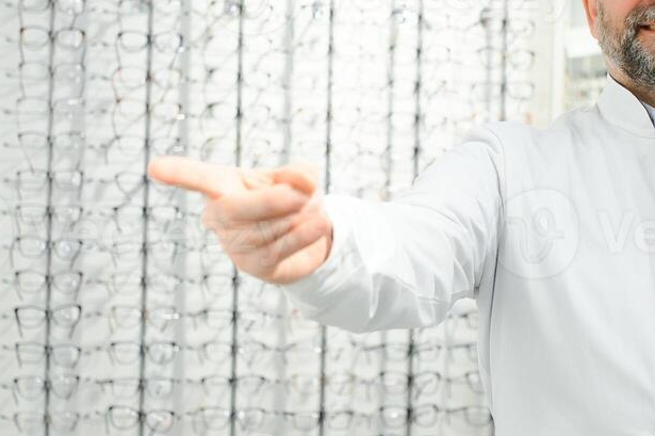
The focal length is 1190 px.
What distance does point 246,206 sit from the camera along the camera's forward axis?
110cm

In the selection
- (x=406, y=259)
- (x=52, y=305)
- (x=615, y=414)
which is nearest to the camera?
(x=406, y=259)

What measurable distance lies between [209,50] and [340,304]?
2438mm

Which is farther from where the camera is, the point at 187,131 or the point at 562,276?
the point at 187,131

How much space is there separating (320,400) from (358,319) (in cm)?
240

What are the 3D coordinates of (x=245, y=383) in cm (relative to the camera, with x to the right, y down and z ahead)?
(-25, 51, 366)

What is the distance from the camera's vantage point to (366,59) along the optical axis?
3761mm

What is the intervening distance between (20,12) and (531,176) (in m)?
2.08

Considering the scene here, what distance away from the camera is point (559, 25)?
12.6 ft

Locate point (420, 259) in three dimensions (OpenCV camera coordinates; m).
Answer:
(0.12, 0.05, 1.55)

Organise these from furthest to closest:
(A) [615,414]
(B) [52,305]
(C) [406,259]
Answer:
(B) [52,305], (A) [615,414], (C) [406,259]

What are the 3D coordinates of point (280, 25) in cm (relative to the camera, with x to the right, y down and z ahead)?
(-15, -59, 370)

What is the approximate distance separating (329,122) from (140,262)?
0.72 meters

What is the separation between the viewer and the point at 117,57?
358 centimetres

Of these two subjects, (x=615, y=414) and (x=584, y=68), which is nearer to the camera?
(x=615, y=414)

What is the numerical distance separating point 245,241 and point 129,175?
8.17ft

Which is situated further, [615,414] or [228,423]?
[228,423]

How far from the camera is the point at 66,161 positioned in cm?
354

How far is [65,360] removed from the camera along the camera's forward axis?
353cm

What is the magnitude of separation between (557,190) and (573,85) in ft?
6.56

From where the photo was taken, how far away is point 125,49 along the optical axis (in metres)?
3.58

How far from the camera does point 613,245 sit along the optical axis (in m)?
1.87

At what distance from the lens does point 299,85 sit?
372 centimetres
